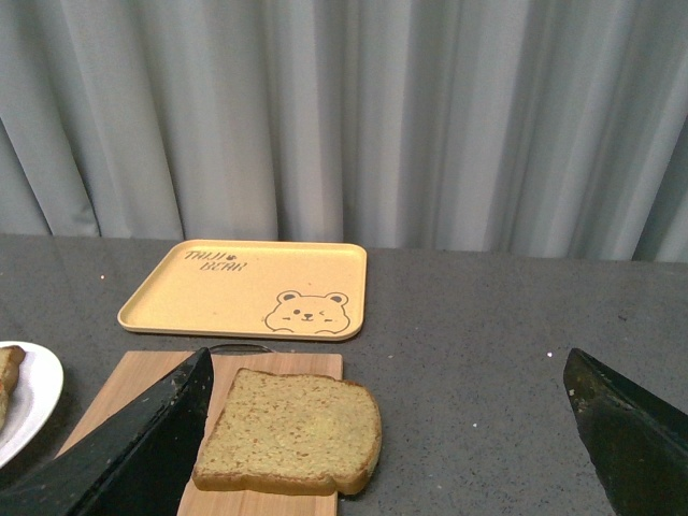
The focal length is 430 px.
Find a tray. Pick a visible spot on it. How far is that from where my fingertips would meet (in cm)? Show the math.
Where the fingertips would meet: pixel (378, 359), depth: about 10.0 cm
Tray: pixel (299, 290), depth: about 60.1 cm
Ahead = object depth - fingertip depth = 60.1 - 10.0 = 50.1 cm
Right of the fingertips: about -7.1 cm
Down from the fingertips: about 1.6 cm
Total distance = sqrt(ahead^2 + right^2 + down^2) = sqrt(50.1^2 + (-7.1)^2 + 1.6^2) = 50.6 cm
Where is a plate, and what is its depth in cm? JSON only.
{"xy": [37, 392], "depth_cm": 40.9}
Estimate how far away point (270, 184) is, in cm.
69.1
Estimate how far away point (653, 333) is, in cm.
52.5
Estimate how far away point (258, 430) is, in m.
0.364
